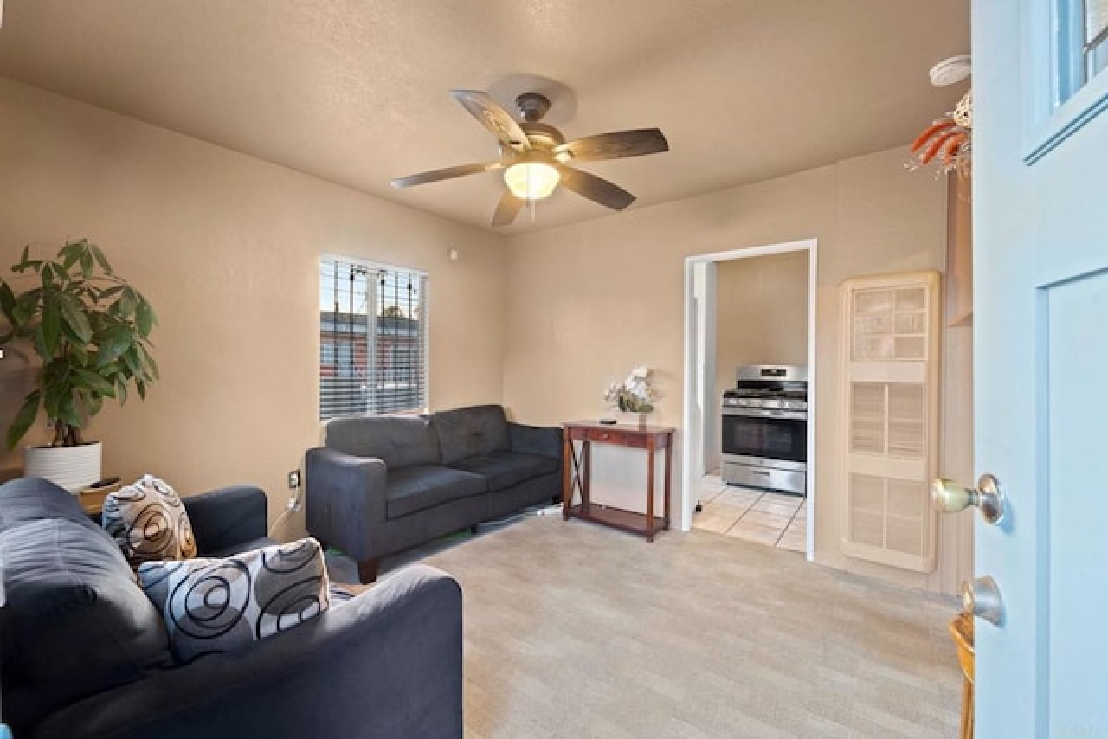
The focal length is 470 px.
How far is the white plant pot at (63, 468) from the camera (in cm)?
205.2
